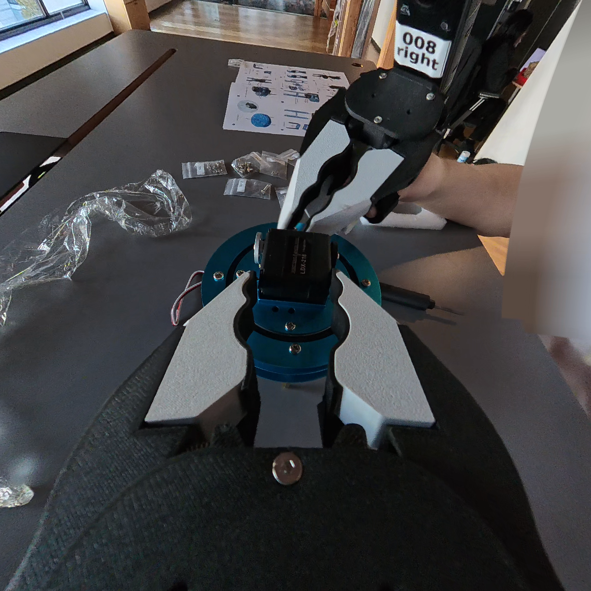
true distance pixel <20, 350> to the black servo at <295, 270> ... 23.4 centimeters
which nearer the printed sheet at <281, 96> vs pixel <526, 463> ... pixel <526, 463>
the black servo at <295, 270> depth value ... 14.0 centimeters
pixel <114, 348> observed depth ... 20.5 centimeters
